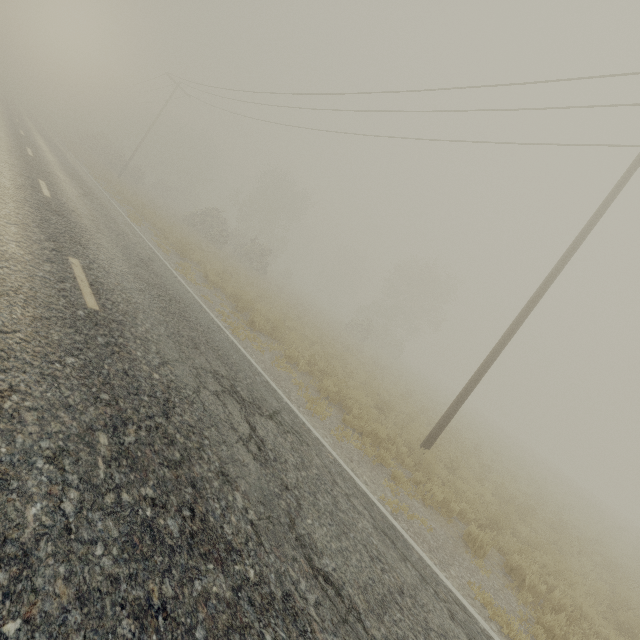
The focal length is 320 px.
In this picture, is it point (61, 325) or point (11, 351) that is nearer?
point (11, 351)

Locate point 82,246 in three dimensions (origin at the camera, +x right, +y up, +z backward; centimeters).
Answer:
(-560, 173, -755)

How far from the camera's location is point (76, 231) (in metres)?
8.30

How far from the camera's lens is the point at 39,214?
774 centimetres

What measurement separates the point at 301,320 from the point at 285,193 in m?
33.4

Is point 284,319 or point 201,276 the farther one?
point 284,319

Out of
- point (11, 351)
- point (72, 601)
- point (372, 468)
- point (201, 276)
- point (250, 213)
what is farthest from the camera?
point (250, 213)

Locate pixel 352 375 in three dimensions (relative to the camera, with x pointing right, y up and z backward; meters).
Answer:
(1.43, -2.45, -14.10)

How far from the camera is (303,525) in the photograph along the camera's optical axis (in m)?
3.64

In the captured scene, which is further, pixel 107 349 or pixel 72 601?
pixel 107 349

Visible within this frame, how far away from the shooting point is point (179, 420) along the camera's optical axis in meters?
3.96

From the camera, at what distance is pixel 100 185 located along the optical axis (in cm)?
2109

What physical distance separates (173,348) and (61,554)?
12.7ft

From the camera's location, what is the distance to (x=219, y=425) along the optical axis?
4395 millimetres

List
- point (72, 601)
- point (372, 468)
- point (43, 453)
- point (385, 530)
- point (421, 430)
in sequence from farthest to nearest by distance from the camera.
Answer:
point (421, 430) → point (372, 468) → point (385, 530) → point (43, 453) → point (72, 601)

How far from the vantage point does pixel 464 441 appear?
49.1 ft

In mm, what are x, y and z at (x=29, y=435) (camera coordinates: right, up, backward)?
(-2388, -950, -2631)

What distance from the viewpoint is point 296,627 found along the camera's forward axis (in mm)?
2535

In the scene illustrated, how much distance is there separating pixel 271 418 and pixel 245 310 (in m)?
7.55
